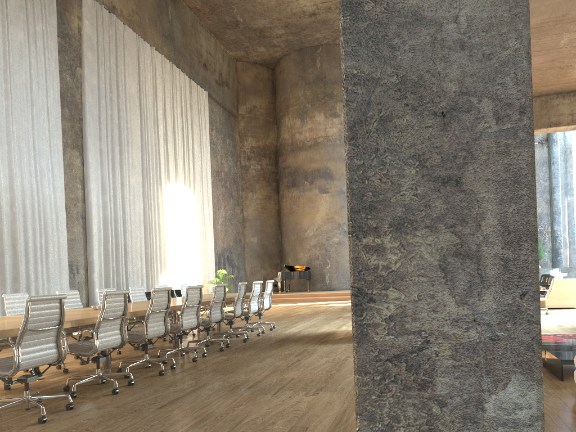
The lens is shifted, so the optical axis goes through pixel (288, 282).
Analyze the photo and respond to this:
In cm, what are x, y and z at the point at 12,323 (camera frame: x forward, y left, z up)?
(460, 257, -38)

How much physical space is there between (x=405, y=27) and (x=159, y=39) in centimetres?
1792

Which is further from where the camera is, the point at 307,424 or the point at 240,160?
the point at 240,160

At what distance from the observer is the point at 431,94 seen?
1212mm

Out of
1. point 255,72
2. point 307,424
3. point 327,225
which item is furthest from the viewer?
point 255,72

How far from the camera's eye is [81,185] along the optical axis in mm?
12627

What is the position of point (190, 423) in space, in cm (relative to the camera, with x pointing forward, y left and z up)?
(378, 74, -107)

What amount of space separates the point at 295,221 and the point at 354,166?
22.3m

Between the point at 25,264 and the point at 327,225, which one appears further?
the point at 327,225

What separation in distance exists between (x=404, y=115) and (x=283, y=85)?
2422 cm

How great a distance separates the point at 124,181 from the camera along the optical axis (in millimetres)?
14070

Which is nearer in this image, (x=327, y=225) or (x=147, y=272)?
(x=147, y=272)

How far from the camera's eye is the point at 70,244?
39.8 feet

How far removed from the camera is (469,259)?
1197 millimetres

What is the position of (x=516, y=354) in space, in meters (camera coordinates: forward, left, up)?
(1.18, -0.54, -0.17)

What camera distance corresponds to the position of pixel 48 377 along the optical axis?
5961 mm

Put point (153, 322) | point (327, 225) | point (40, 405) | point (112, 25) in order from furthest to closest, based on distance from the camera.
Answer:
1. point (327, 225)
2. point (112, 25)
3. point (153, 322)
4. point (40, 405)

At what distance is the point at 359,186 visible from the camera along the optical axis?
1.26 meters

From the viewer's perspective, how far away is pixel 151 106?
15.7 meters

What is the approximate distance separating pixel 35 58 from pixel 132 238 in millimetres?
5144

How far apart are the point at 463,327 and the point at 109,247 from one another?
13.2 m

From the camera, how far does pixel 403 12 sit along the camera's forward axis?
1.23m

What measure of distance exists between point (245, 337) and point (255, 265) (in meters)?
15.9
